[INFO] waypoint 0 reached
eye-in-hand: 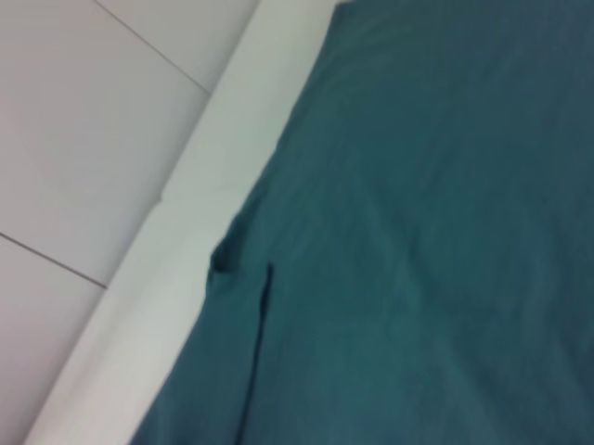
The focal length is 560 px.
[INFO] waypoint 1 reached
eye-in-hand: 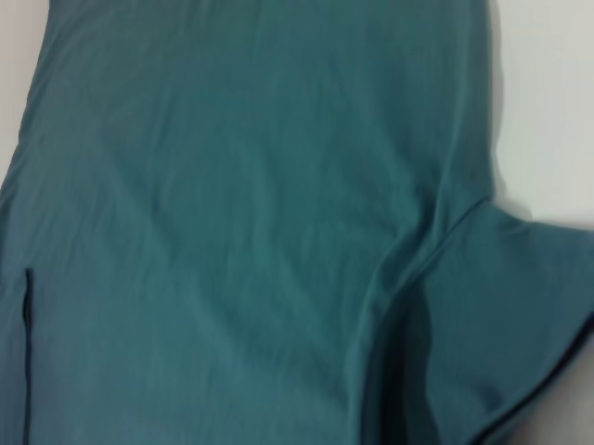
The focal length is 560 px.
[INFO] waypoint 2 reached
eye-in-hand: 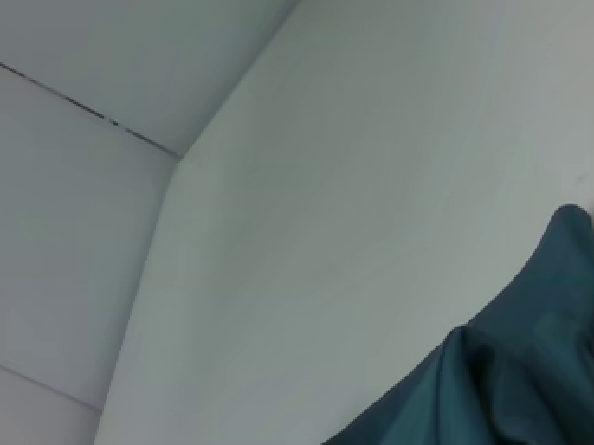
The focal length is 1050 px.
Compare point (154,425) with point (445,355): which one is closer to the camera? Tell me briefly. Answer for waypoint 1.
Point (445,355) is closest.
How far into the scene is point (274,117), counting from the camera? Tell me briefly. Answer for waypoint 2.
I'd say 102.1 cm.
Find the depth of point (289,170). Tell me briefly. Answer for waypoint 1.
32.5 cm or so.
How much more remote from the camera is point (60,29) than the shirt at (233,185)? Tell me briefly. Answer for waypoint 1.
Around 29.3 cm, I think.
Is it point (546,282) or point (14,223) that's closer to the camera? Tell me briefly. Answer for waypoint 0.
It looks like point (546,282) is nearer.
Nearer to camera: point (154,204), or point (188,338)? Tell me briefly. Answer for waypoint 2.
Point (188,338) is closest.
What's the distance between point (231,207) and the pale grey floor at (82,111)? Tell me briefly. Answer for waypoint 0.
Approximately 33.6 cm.
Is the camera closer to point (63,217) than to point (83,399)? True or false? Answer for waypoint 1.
False.
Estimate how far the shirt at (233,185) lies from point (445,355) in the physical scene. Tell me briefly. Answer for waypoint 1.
They're about 17.9 cm apart.
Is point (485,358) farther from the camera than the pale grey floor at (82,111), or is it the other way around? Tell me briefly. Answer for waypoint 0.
the pale grey floor at (82,111)
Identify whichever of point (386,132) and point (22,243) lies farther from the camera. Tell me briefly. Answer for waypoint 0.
Point (22,243) is the farther one.
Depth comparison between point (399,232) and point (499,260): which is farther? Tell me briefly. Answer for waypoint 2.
Farther: point (399,232)
